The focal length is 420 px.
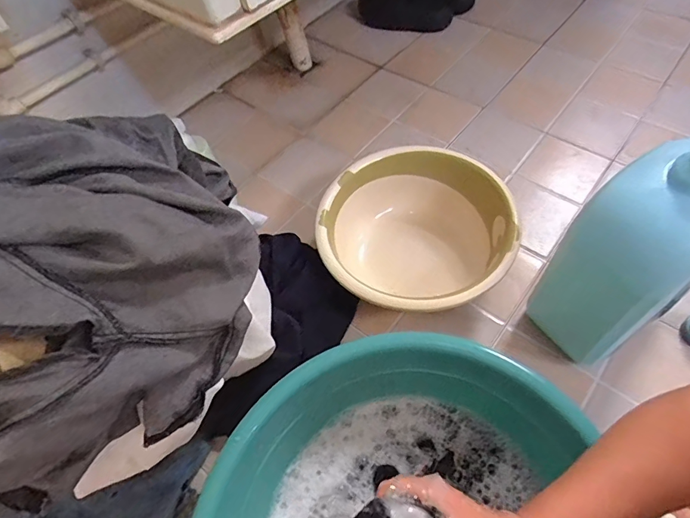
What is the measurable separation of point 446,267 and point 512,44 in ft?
2.169

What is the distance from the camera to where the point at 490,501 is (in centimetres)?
49.6

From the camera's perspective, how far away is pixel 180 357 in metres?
0.410

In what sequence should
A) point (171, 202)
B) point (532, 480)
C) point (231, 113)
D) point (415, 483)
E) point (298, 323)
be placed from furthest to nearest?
1. point (231, 113)
2. point (298, 323)
3. point (532, 480)
4. point (171, 202)
5. point (415, 483)

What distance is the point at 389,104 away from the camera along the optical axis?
1.094m

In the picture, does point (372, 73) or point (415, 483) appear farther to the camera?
point (372, 73)

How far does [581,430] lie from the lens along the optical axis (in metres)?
0.415

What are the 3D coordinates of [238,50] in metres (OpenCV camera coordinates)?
(-0.262, -0.521, 1.068)

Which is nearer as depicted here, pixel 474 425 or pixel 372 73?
pixel 474 425

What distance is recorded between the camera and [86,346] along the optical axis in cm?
36.6

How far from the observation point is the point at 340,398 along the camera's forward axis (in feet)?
1.816

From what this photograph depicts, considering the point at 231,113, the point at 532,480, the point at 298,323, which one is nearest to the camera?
the point at 532,480

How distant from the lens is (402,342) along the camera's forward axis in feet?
1.604

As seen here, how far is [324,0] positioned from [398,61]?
0.942ft

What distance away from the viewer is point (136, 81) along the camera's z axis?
93.5 centimetres

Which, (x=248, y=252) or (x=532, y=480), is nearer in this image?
(x=248, y=252)

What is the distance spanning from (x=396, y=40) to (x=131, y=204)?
3.397ft

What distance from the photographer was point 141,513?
580mm

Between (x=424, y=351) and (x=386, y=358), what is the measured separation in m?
0.047

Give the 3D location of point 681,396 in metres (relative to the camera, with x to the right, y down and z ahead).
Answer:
(0.273, 0.111, 0.321)

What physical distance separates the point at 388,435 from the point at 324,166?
584mm

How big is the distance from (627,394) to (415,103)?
0.805 metres

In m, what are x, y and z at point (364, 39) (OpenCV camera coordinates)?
(0.058, -0.640, 1.219)
